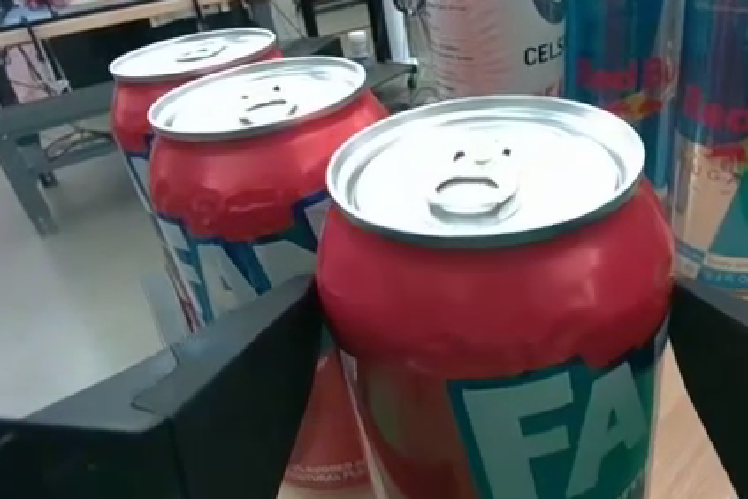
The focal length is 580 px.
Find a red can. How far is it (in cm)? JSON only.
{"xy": [490, 319], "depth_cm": 7.8}
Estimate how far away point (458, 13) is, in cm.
21.6
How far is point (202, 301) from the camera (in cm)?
14.4
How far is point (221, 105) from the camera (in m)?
0.136
